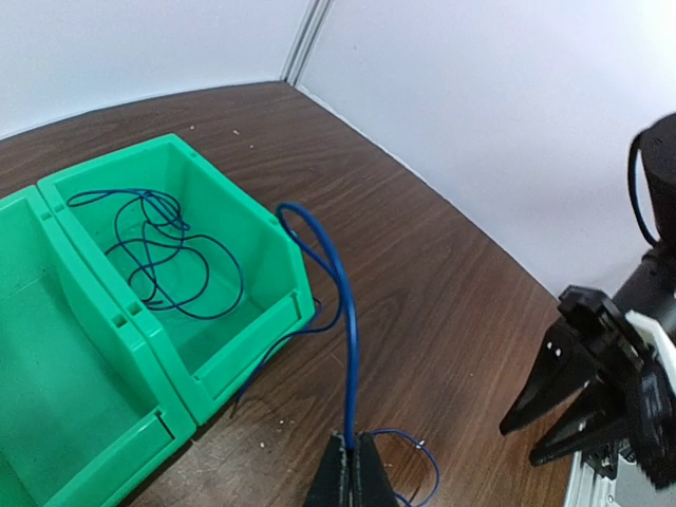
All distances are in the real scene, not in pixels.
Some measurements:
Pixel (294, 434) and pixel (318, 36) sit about 26.3 inches from each other.
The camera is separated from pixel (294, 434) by 8.8 inches.
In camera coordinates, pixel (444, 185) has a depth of 23.5 inches.
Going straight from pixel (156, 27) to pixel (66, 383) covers 17.6 inches.
